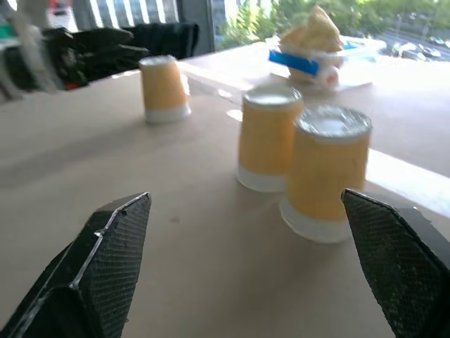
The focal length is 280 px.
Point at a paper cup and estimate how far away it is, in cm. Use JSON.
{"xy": [166, 105], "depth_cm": 40.9}
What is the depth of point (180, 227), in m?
0.228
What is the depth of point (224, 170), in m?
0.296
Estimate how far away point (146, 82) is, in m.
0.402
